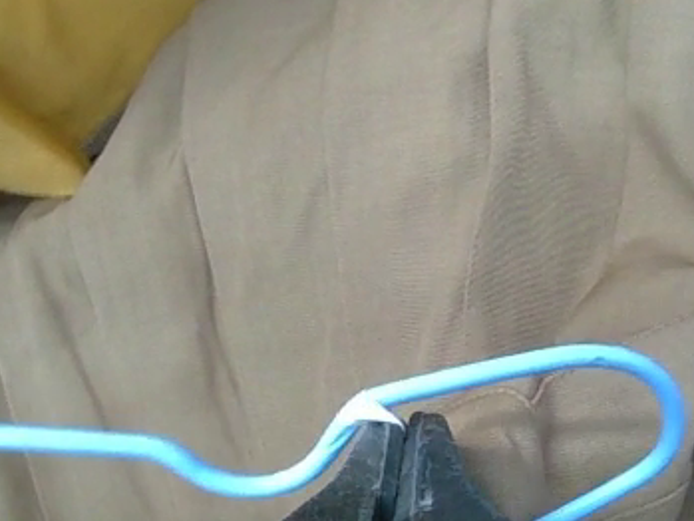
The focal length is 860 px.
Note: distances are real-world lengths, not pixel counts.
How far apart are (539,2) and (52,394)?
20.6cm

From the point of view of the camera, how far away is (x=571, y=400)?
226 millimetres

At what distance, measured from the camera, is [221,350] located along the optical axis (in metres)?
0.29

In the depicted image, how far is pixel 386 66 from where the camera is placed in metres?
0.26

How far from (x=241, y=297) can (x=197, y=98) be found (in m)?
0.07

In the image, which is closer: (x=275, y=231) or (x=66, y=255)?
(x=275, y=231)

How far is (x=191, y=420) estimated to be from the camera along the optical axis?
28.8 centimetres

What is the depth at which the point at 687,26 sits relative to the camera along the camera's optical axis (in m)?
0.23

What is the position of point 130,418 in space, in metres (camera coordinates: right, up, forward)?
(-0.072, -0.054, 0.296)

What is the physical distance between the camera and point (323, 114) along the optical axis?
0.881ft

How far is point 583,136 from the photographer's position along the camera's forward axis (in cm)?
24.7

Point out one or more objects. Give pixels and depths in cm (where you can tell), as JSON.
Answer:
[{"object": "thin blue wire hanger", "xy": [541, 358]}, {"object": "tan pleated fabric skirt", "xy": [502, 144], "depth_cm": 24.7}]

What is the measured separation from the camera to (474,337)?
0.24 metres

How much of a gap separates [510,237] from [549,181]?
0.066 feet

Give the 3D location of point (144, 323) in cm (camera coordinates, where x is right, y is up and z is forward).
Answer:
(-6.6, -2.1, 29.4)

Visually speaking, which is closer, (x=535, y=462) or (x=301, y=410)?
(x=535, y=462)

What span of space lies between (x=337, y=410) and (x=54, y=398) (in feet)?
0.34
